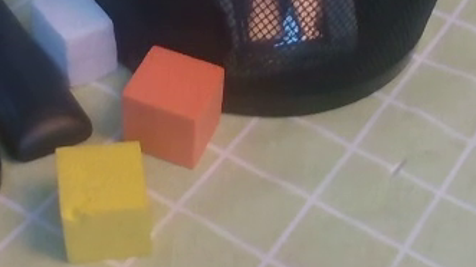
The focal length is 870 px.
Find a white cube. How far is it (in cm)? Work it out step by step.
Location: (71, 26)
Endpoints: (49, 54), (104, 13)
Apparent size = √((104 - 49)² + (54 - 13)²) = 69 px
Physical size ≈ 3.3 cm
Distance from the camera = focal length · physical size / apparent size = 870 · 3.3 / 69 = 41.6 cm
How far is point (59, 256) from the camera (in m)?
0.376
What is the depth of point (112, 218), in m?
0.355
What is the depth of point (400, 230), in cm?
40.6
